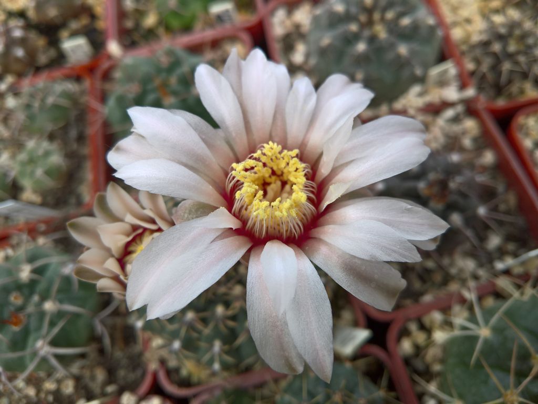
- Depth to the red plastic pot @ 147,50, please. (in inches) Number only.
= 6.7
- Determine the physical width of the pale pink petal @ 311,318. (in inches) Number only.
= 0.3
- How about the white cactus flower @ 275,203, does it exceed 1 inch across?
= Yes.
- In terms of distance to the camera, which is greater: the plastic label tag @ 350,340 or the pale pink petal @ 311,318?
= plastic label tag
